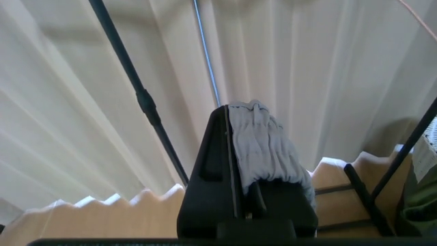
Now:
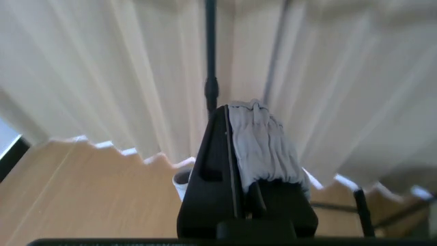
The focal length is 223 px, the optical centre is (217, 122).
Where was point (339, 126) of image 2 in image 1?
[301, 108]
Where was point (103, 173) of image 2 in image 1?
[89, 229]
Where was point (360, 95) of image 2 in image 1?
[306, 72]
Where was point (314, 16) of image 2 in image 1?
[231, 10]
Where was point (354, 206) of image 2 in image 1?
[348, 182]
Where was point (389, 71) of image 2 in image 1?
[321, 41]
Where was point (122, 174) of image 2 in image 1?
[109, 224]
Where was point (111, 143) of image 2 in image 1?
[92, 198]
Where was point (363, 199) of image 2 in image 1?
[354, 174]
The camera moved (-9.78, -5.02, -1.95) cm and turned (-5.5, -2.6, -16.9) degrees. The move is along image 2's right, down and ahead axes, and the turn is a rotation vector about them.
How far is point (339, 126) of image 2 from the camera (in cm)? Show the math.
Match in image 1: (301, 108)
Lens distortion: small
Without the rotation = (301, 108) rotated by (5.5, 2.6, 16.9) degrees = (317, 113)
Parallax in x = 317 - 339 = -22 px
Pixels from centre = 317 - 217 = 100 px
Depth = (focal length × move right - pixels from centre × move ahead) / parallax = (223 × (-9.78) - 100 × (-1.95)) / (-22) = (-2180.94 - (-195)) / (-22) = -1985.94 / (-22) = 90.3 cm
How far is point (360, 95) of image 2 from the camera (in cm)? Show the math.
Match in image 1: (306, 72)
Lens distortion: small
Without the rotation = (306, 72) rotated by (5.5, 2.6, 16.9) degrees = (334, 79)
Parallax in x = 334 - 360 = -26 px
Pixels from centre = 334 - 217 = 117 px
Depth = (focal length × move right - pixels from centre × move ahead) / parallax = (223 × (-9.78) - 117 × (-1.95)) / (-26) = (-2180.94 - (-228.15)) / (-26) = -1952.79 / (-26) = 75.1 cm
